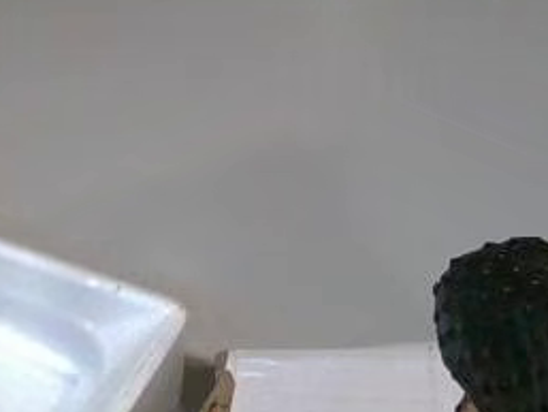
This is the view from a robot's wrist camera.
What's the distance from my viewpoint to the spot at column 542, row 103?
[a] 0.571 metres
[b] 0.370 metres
b
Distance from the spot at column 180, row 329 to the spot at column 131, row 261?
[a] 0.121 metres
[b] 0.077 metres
b
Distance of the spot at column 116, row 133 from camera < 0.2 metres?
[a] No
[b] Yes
a
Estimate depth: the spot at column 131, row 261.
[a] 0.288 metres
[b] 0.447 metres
a
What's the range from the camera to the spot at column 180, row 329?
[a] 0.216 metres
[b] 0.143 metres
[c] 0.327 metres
a
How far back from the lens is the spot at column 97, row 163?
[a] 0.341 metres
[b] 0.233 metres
a
